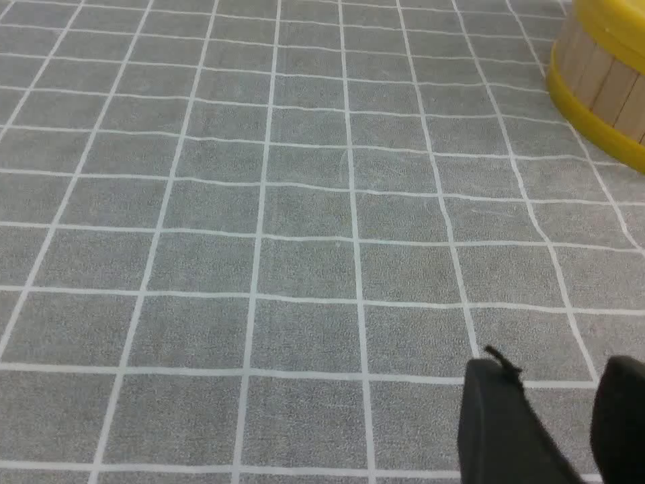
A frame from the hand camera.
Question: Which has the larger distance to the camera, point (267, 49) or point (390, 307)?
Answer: point (267, 49)

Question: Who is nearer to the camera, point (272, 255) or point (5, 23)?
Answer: point (272, 255)

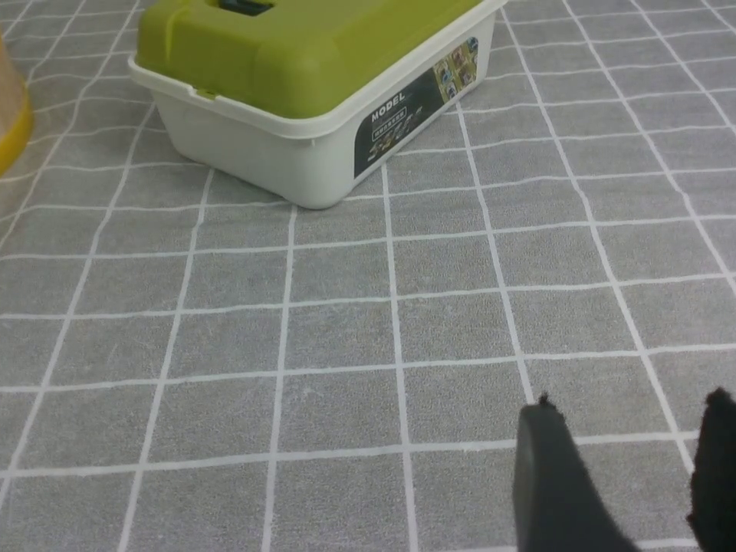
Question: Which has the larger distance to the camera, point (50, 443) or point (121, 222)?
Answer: point (121, 222)

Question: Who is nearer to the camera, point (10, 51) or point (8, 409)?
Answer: point (8, 409)

